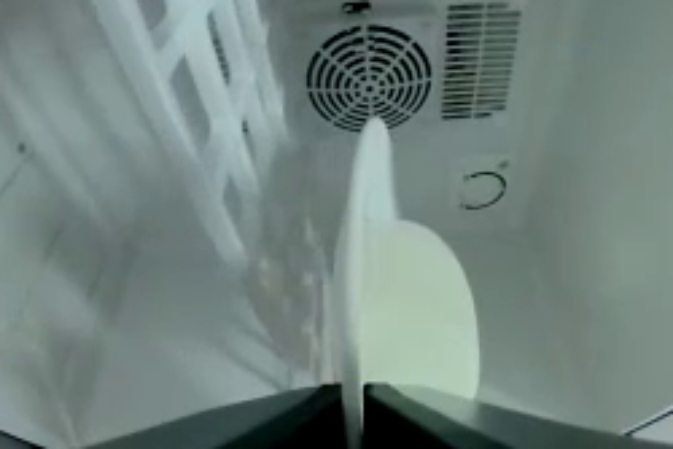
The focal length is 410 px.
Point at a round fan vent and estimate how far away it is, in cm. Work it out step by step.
Position in the image: (364, 71)
Endpoints: (308, 77), (429, 77)
Size in pixels = 429 - 308 = 121 px
Real size: about 7.5 cm
Distance = focal length * real size / size in pixels = 410 * 7.5 / 121 = 25.4 cm
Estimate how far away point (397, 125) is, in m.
0.274
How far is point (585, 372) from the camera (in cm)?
25.3
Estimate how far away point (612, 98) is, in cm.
21.7
